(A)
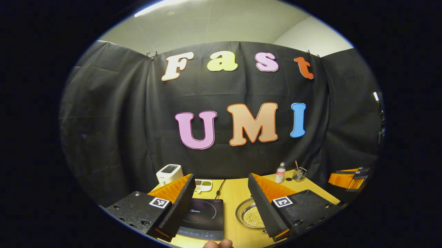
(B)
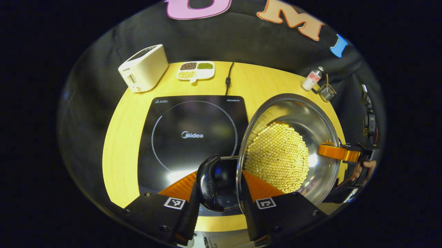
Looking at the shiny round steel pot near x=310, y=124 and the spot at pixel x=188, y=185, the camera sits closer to the spot at pixel x=188, y=185.
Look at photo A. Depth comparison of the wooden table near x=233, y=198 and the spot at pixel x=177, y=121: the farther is the spot at pixel x=177, y=121.
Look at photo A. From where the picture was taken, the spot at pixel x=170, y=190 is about 9.2cm away.
